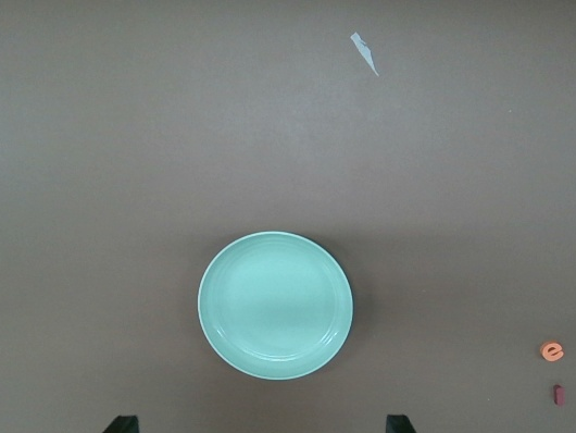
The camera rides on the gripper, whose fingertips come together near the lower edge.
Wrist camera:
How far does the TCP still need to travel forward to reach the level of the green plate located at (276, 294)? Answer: roughly 38.6cm
